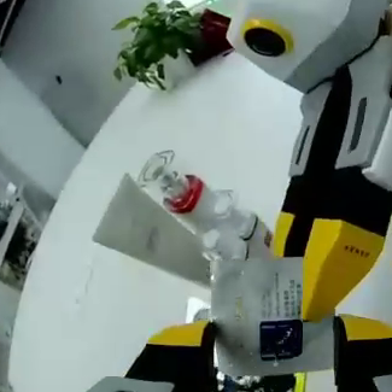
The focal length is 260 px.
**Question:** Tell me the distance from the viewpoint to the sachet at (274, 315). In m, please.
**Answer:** 0.111

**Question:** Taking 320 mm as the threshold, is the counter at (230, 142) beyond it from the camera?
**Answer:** Yes.

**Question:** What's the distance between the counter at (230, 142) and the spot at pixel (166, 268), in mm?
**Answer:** 316

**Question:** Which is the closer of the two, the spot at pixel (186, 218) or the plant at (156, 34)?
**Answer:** spot at pixel (186, 218)

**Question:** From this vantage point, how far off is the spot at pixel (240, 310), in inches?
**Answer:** 4.6

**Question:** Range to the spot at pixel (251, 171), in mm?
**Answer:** 398

